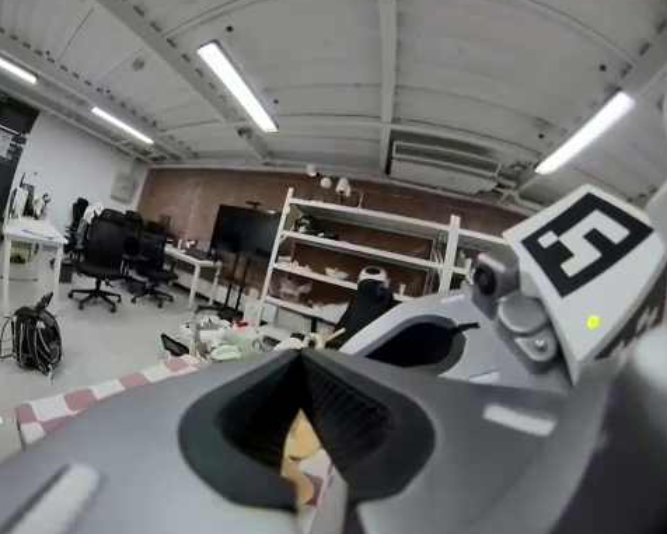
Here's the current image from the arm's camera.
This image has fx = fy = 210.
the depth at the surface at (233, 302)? That's 10.2 ft.
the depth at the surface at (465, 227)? That's 9.2 ft.
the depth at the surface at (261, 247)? That's 9.4 ft.
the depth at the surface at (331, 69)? That's 4.8 ft.
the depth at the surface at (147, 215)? That's 12.2 ft.
